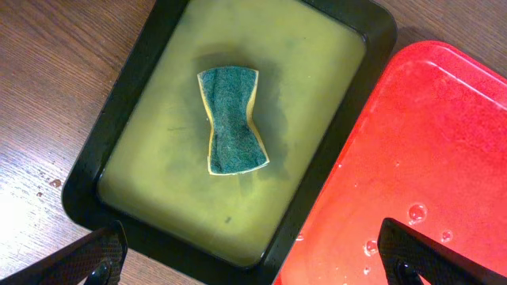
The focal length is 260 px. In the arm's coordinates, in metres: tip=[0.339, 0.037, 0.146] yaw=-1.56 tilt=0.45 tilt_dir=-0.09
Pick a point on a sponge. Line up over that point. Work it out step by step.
Sponge: pixel (227, 83)
Spot straight below the gripper: (245, 176)
Offset right in the picture ≈ -0.017 m
Offset up in the picture ≈ 0.082 m
Picture right, in the arm's axes = (cos(yaw), sin(yaw)) = (cos(-1.56), sin(-1.56)) = (0.011, -1.000)
Picture up, in the arm's axes = (-sin(yaw), cos(yaw)) = (1.000, 0.011)
Move = offset right · picture right + offset up · picture up = -0.017 · (0.011, -1.000) + 0.082 · (1.000, 0.011) = (0.082, 0.018) m
New position = tip + move = (0.339, 0.037) + (0.082, 0.018) = (0.421, 0.055) m
Distance to move = √(0.082² + 0.018²) = 0.084 m
Lined up before the move (within 0.02 m)? 0.084 ≥ 0.02, so no
